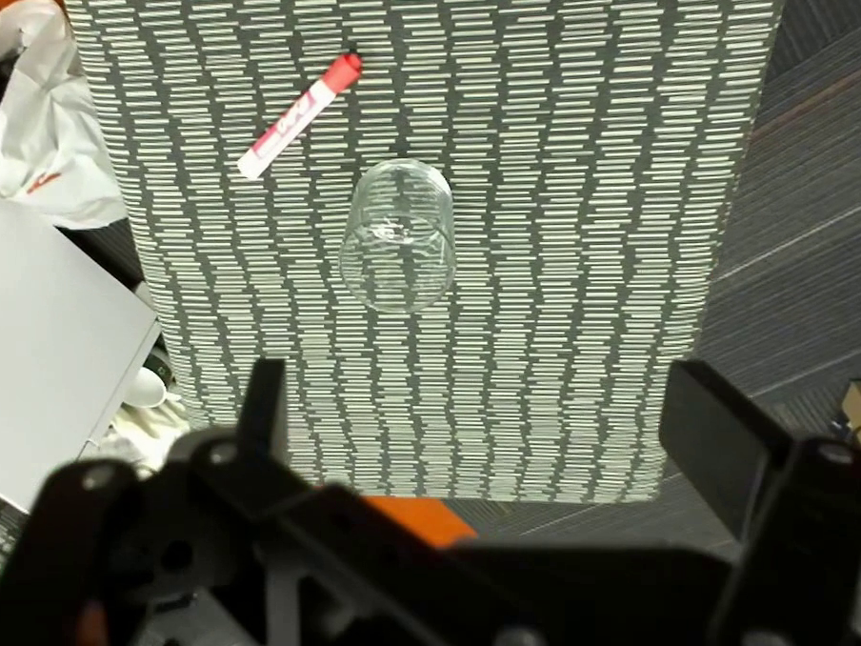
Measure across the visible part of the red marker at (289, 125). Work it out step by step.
True span ≈ 12.0 cm
Edge pixels: (242, 173), (358, 57)
Span in the image = √((358 - 242)² + (173 - 57)²) = 164 px
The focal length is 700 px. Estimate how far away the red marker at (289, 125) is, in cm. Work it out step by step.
Distance = focal length × true span / span in the image = 700 × 12.0 / 164 = 51.2 cm
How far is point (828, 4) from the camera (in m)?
1.010
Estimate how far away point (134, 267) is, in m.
1.354
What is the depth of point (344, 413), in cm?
69.1
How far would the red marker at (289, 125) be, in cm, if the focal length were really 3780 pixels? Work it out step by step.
Distance = focal length × true span / span in the image = 3780 × 12.0 / 164 = 276.6 cm
